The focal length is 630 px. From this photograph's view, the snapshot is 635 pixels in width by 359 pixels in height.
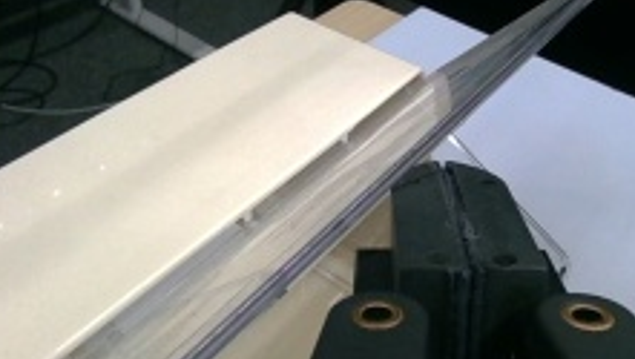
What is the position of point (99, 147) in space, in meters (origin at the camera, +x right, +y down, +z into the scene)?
(-0.063, -0.009, 0.191)

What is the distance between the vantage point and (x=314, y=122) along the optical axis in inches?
7.92

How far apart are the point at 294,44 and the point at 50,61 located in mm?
1801

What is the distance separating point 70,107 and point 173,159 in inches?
64.80

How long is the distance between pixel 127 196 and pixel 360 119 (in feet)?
0.246

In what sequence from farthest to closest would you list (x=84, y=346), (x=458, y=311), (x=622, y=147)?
(x=622, y=147)
(x=84, y=346)
(x=458, y=311)

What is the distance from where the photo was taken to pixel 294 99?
0.210 meters

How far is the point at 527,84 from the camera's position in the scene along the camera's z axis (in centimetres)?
64.4

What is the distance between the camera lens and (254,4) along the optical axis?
210.7cm

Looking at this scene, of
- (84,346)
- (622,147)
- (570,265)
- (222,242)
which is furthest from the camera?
(622,147)

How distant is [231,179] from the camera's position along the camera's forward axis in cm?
18.3

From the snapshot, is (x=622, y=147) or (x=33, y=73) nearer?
(x=622, y=147)

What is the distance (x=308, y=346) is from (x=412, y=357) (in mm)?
229

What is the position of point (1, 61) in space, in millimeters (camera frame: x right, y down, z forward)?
(-876, -331, 1847)

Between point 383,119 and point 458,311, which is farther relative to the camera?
point 383,119

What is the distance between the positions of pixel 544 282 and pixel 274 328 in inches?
8.81

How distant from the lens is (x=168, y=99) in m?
0.209

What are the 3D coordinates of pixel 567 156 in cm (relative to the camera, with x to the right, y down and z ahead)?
(23.6, -2.2, 56.5)

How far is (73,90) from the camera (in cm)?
176.3

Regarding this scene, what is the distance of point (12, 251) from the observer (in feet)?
0.539

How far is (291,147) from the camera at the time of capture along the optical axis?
192 mm

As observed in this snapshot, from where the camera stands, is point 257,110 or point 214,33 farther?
point 214,33

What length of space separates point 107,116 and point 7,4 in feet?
7.007
